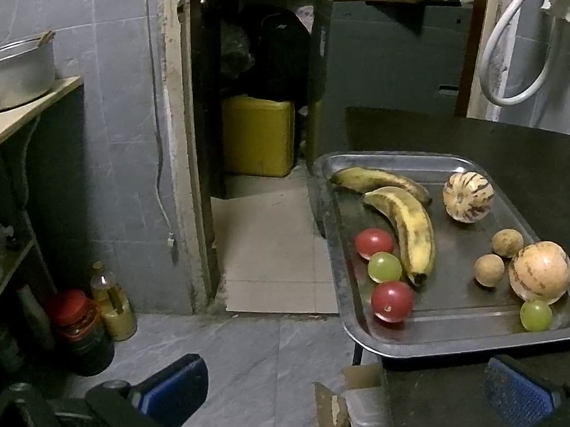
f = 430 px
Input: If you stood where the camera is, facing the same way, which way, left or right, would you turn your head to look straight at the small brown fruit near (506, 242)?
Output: Right.
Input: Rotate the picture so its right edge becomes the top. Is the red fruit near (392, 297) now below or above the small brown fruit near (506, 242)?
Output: Below.
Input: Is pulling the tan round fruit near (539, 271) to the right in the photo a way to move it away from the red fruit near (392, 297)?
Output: Yes.
